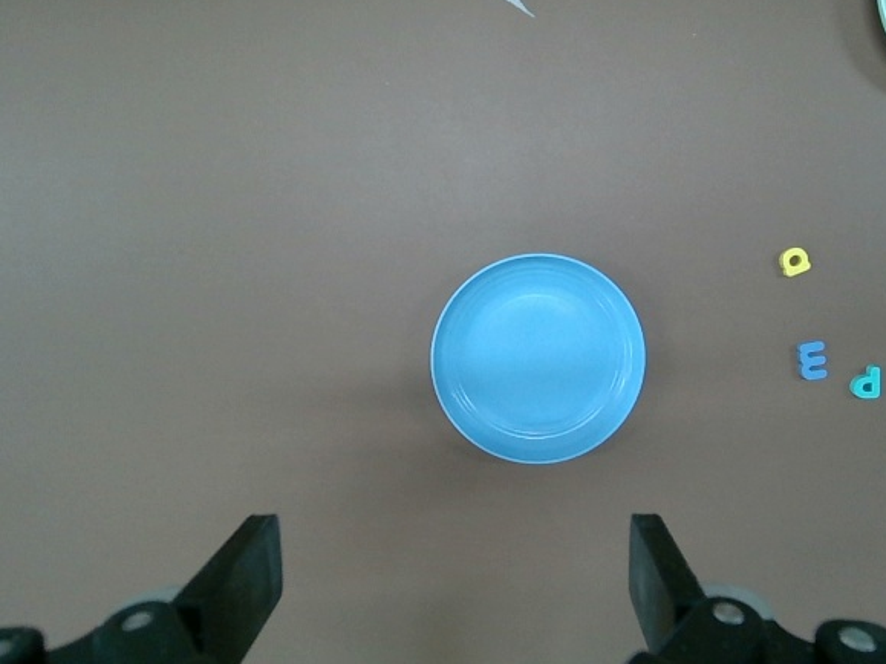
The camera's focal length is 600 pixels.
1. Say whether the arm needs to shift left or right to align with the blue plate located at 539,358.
Right.
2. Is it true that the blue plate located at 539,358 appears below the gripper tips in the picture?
No.
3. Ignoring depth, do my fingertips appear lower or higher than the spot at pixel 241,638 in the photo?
Higher.
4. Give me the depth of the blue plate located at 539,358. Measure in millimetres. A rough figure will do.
562 mm.
